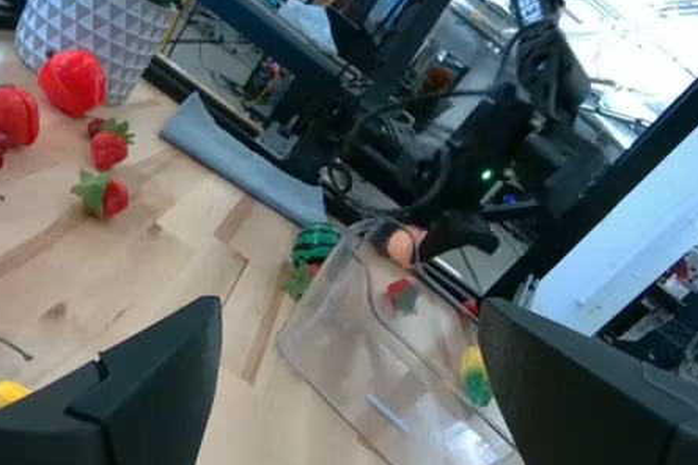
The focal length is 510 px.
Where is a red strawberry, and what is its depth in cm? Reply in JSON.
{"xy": [101, 190], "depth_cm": 32.7}
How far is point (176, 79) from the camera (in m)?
0.598
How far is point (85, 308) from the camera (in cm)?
26.2
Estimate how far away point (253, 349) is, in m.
0.312
